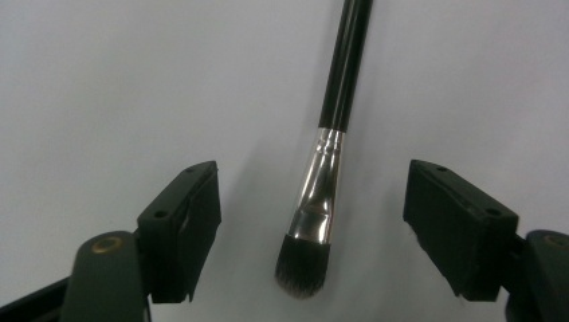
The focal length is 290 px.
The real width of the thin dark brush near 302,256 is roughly 2.0 cm.
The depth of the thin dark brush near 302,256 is 11.5 cm.
